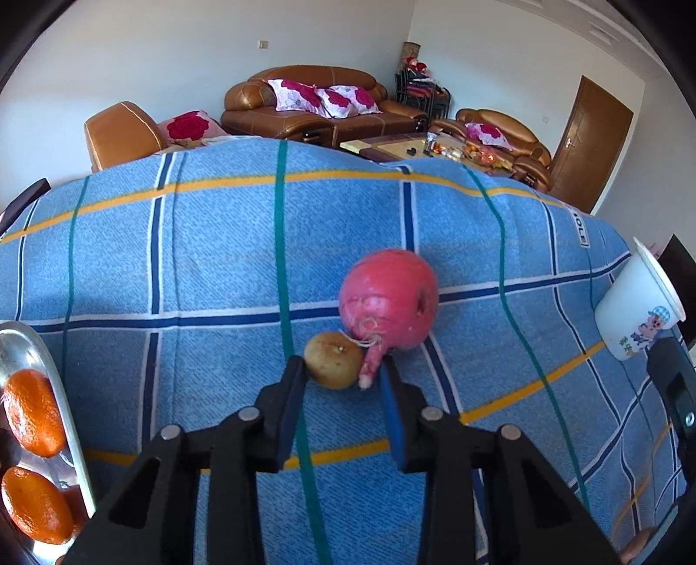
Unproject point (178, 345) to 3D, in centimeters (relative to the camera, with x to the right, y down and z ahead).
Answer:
(-8.8, 2.6, 12.3)

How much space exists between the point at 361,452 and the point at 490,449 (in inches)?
2.41

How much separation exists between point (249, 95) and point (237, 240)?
2253 millimetres

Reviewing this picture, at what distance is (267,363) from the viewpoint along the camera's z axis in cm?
12.8

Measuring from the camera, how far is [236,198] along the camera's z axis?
0.138 m

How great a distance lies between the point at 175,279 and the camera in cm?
13.2

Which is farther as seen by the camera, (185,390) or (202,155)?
(202,155)

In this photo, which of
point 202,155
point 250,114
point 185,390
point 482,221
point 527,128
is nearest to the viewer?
point 185,390

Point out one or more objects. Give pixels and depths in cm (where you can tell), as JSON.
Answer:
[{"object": "steel bowl", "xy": [52, 390]}, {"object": "small brown round fruit", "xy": [333, 360], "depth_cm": 10.7}, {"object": "big pink-red radish", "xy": [389, 299], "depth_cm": 11.4}]

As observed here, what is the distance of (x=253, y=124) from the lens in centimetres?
158.8

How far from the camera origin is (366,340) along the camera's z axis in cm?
11.6

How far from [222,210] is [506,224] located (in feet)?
0.645

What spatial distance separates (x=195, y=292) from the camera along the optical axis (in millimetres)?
135

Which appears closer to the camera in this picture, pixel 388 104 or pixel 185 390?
pixel 185 390

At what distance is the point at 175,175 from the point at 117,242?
5.6cm

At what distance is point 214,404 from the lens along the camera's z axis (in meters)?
0.109

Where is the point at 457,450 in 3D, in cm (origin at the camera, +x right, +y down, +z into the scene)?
(3.3, 4.3, 6.1)

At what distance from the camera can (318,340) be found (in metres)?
0.115
